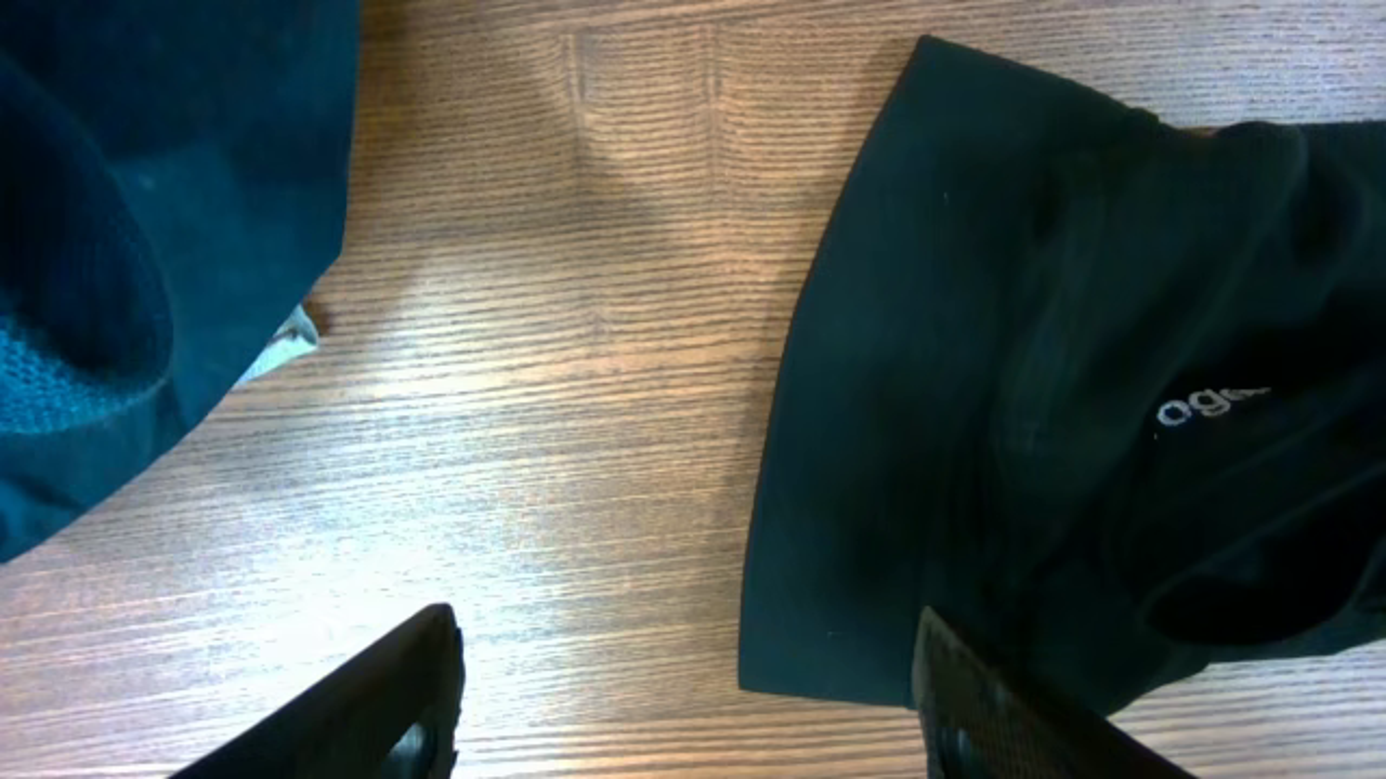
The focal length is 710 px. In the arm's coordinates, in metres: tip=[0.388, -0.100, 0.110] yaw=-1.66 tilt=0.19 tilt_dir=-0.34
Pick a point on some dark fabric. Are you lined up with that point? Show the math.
Dark fabric: pixel (1075, 464)
Spot straight below the gripper: (672, 396)
Gap right in the image ≈ 0.119 m
Gap up in the image ≈ -0.016 m
Image right, in the arm's axes = (cos(yaw), sin(yaw)) = (cos(-1.66), sin(-1.66)) = (-0.089, -0.996)
Image up, in the arm's axes = (-sin(yaw), cos(yaw)) = (0.996, -0.089)
Move = gap right × image right + gap up × image up = 0.119 × (-0.089, -0.996) + (-0.016) × (0.996, -0.089) = (-0.027, -0.117) m
Target = tip + move = (0.388, -0.100) + (-0.027, -0.117) = (0.361, -0.217) m
Length of the move = √((-0.027)² + (-0.117)²) = 0.120 m
Lined up (within 0.02 m)? 0.120 ≥ 0.02, so no
